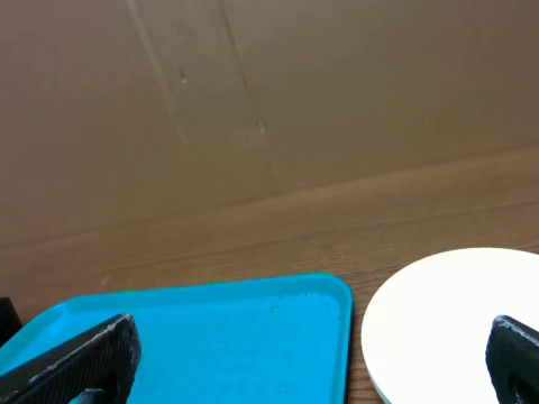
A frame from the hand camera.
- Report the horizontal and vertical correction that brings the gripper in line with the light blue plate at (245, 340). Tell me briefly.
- Go 6.5 cm left and 19.7 cm down.
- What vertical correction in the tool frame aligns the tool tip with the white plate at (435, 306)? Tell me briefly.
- The gripper should go 14.7 cm down.
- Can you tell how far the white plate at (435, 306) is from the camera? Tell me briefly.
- Maybe 31.9 cm.
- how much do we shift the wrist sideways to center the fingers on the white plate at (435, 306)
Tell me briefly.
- 10.8 cm right, more or less.
